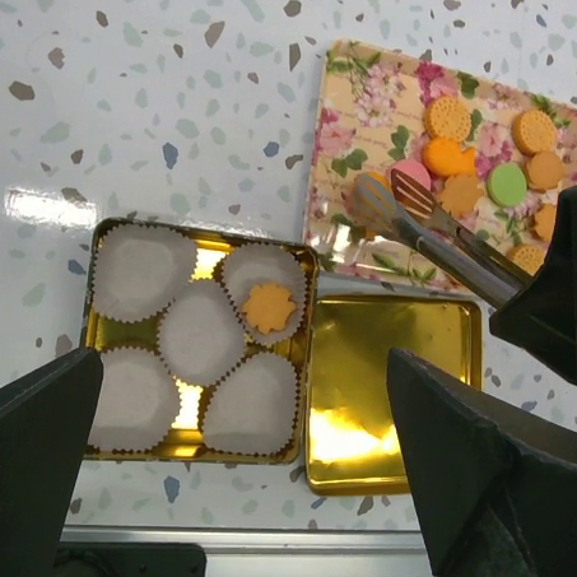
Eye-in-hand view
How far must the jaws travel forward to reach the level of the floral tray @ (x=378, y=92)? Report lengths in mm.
358
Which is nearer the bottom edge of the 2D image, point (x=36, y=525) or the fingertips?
point (x=36, y=525)
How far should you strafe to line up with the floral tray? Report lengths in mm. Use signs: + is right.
114
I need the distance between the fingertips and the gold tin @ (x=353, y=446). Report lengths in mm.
333
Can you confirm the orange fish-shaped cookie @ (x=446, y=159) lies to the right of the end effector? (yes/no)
yes
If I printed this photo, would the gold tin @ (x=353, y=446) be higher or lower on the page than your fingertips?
lower
